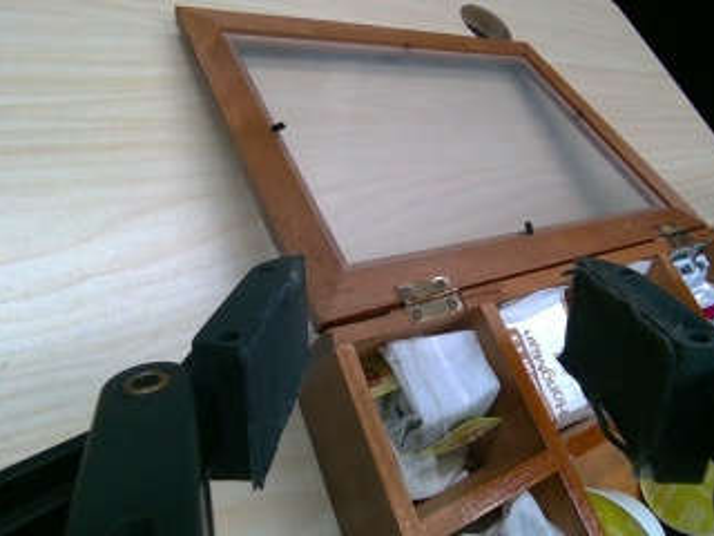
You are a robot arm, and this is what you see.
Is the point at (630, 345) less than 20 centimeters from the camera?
yes

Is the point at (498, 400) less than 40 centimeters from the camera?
yes

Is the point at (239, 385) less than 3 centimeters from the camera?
no

